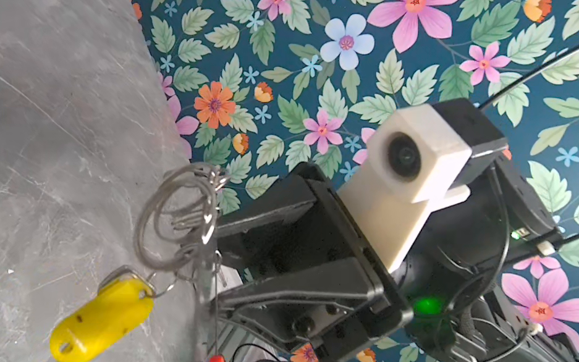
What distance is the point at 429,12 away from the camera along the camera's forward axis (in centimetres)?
72.8

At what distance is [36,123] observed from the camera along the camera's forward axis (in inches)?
17.10

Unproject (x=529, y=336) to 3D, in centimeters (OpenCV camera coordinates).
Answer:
(19.4, 12.1, 40.6)

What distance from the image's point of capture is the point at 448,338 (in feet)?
1.056

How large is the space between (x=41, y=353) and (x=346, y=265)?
31.9cm

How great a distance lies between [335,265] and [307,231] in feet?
0.110

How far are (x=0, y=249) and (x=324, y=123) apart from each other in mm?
574

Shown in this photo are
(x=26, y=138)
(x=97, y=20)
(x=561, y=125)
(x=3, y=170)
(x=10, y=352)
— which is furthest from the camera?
(x=561, y=125)

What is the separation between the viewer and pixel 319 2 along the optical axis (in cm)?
75.5

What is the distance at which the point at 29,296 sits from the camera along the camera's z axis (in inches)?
14.39

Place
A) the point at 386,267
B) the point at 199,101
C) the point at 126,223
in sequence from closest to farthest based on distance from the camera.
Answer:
1. the point at 386,267
2. the point at 126,223
3. the point at 199,101

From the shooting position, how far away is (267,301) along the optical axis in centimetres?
20.4

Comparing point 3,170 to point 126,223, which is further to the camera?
point 126,223

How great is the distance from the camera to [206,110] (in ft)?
2.718

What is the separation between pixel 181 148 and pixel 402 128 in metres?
0.614

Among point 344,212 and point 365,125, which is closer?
point 344,212

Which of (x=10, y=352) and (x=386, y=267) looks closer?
(x=386, y=267)

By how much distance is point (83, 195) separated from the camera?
47.7 centimetres

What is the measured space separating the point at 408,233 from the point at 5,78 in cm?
44.0

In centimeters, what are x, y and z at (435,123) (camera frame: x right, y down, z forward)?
(6.3, -2.4, 20.4)

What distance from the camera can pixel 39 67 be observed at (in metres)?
0.466

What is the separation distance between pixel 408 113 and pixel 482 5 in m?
0.602

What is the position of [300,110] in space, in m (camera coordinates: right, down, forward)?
(0.013, -0.123, 0.794)
